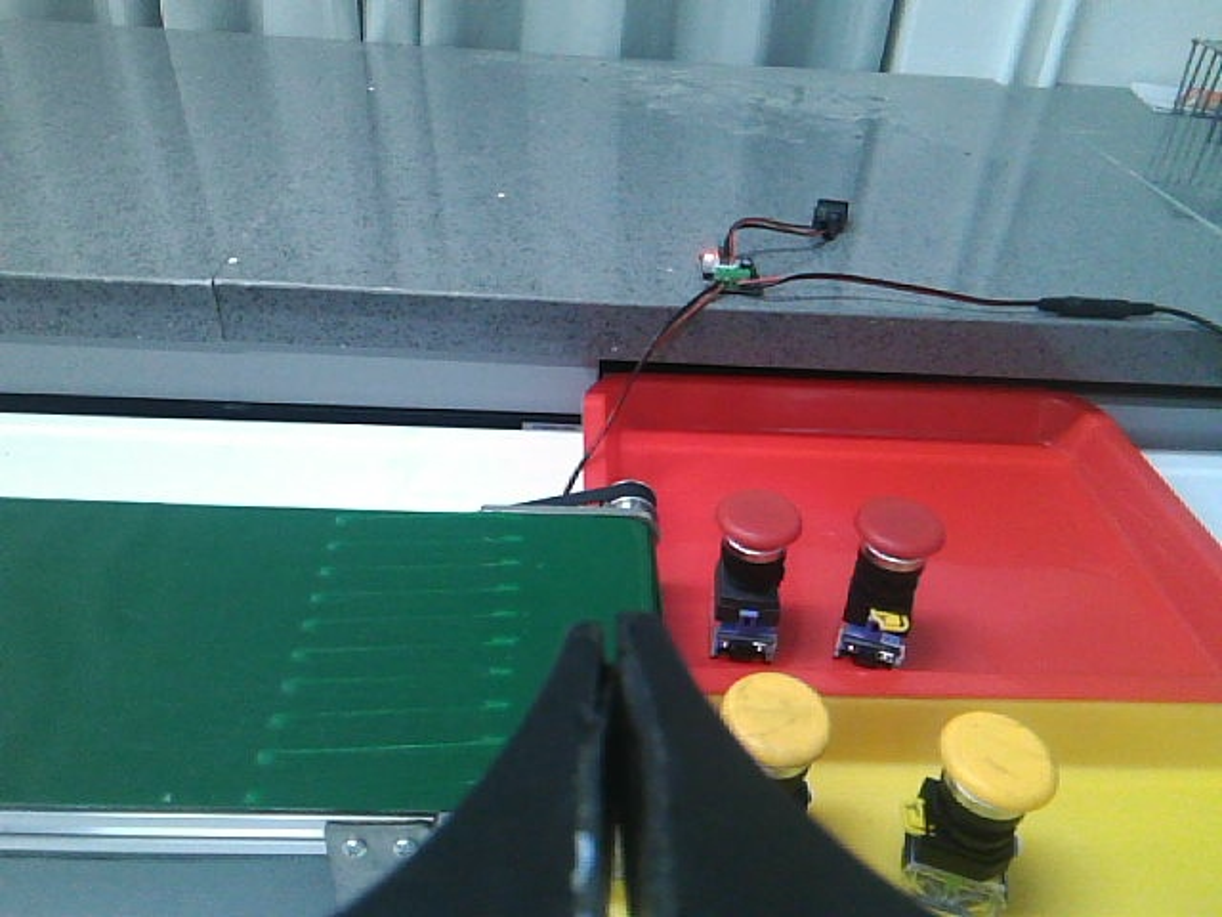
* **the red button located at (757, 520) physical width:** 4 cm
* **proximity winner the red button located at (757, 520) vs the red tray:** the red button
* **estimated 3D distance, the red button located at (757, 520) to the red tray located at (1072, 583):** 21 cm
